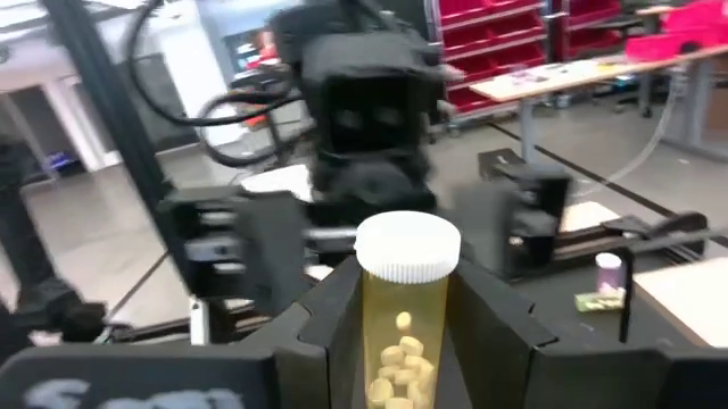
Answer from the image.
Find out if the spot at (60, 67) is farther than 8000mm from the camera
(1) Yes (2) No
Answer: 2
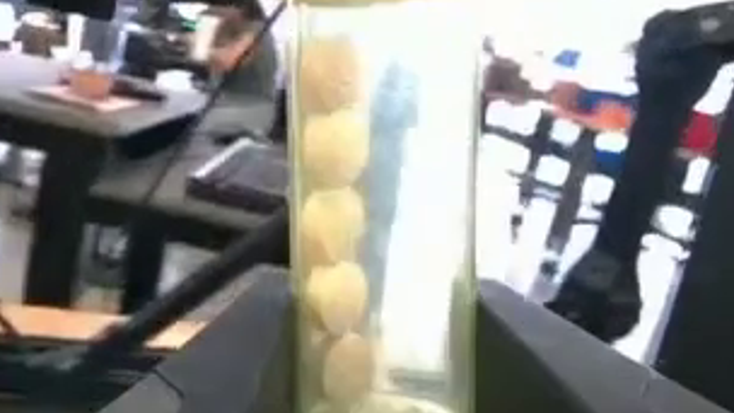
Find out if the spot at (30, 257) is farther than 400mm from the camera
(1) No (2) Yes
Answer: 2
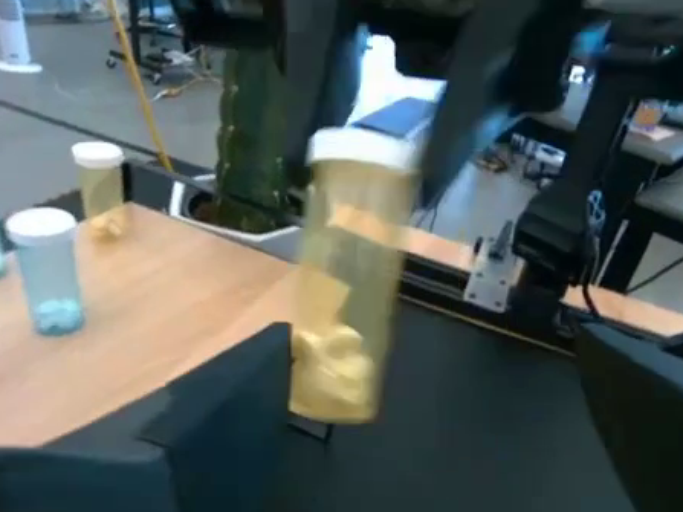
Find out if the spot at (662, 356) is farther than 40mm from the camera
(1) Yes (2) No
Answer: 1
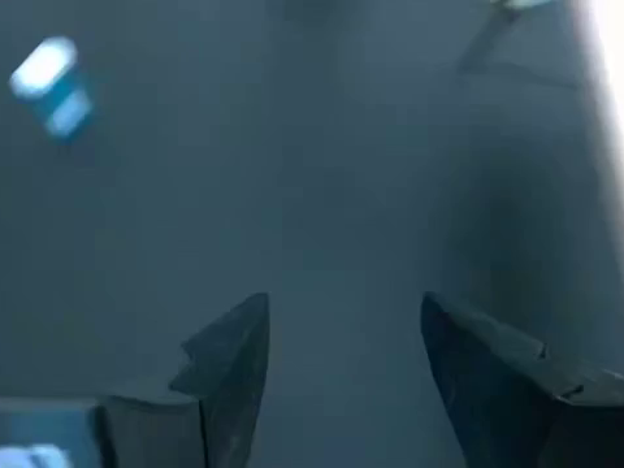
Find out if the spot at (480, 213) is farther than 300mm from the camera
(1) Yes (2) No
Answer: 1
